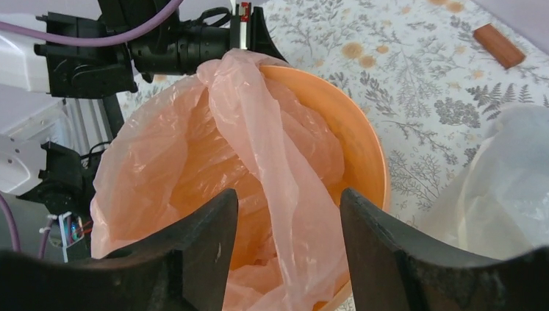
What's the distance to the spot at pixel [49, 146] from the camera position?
around 0.473m
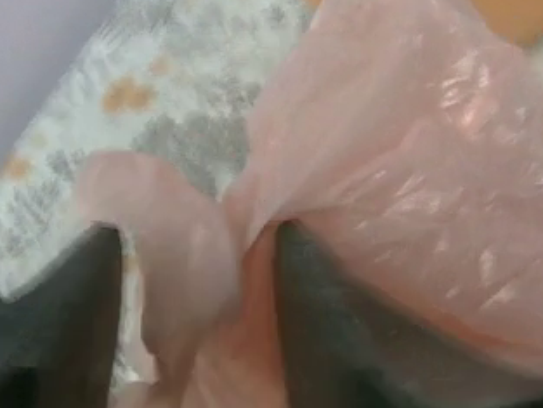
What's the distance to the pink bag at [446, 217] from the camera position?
around 0.162m
